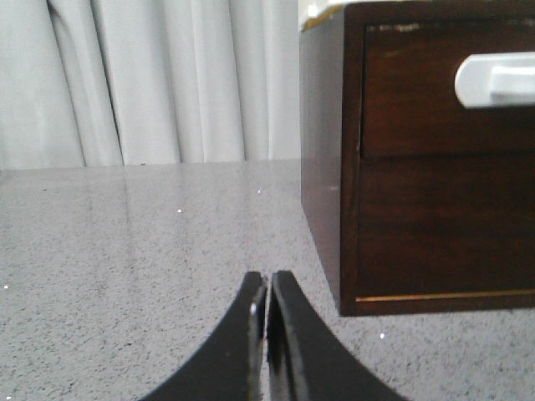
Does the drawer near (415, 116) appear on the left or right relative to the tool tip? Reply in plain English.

To center on the drawer near (415, 116), the arm must translate right.

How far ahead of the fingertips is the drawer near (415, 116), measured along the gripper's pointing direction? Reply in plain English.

Moving straight along its axis, the tool tip reaches the level of the drawer near (415, 116) after 0.163 m.

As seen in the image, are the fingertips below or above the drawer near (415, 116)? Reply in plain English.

In the image, the fingertips are below the drawer near (415, 116).

